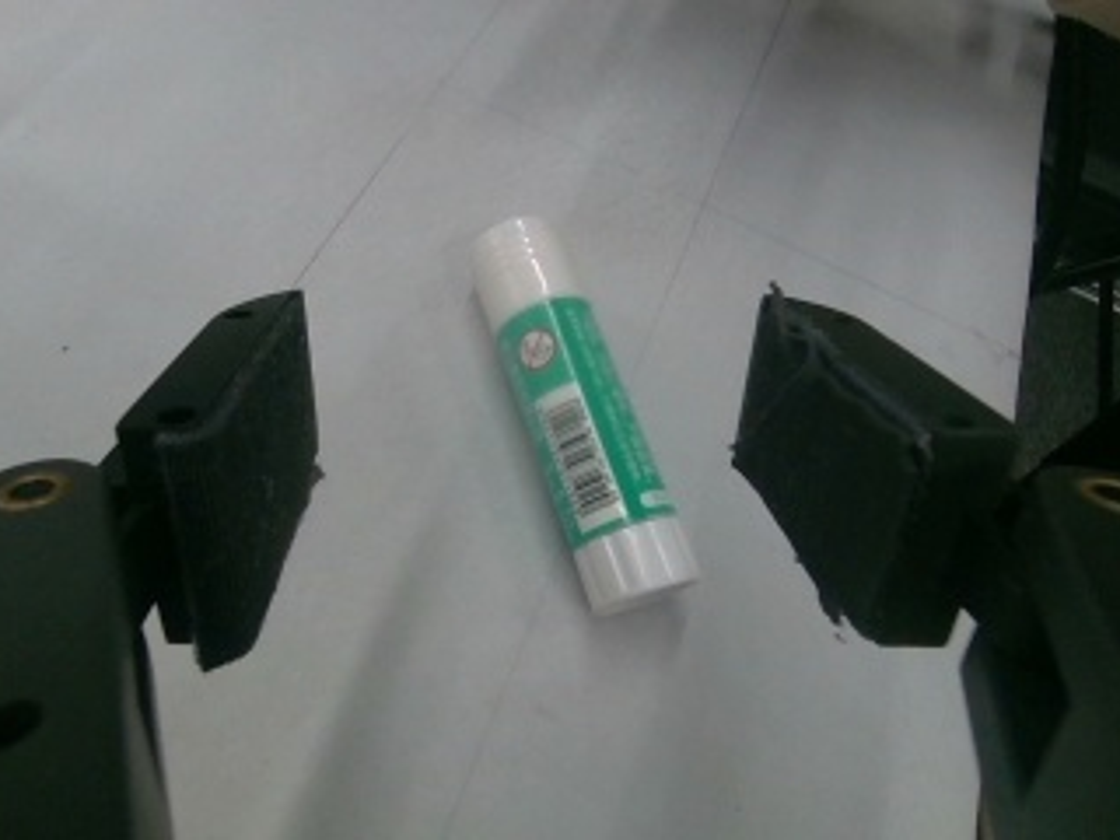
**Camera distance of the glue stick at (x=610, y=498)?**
16.0 cm

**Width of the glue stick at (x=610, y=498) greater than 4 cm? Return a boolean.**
False

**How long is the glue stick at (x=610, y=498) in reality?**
9.6 cm

